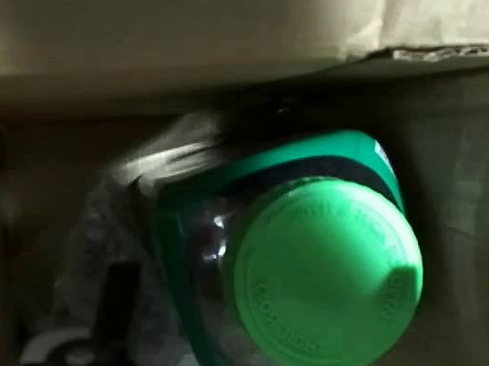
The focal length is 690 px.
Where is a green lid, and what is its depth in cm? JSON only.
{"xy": [323, 262], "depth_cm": 20.2}
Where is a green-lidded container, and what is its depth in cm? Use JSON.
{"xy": [286, 243], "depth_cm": 20.1}
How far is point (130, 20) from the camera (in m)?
0.149
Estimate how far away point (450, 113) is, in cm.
21.6
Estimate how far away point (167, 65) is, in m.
0.158
